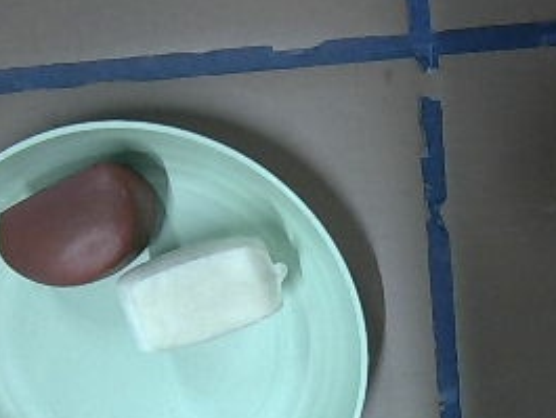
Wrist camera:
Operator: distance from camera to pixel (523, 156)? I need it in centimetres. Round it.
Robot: Estimated at 41 centimetres.
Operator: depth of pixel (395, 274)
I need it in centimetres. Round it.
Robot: Its depth is about 43 centimetres.
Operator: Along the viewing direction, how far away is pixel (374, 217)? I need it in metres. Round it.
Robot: Roughly 0.43 metres from the viewpoint.
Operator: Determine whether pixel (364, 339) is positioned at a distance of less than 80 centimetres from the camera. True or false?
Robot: True
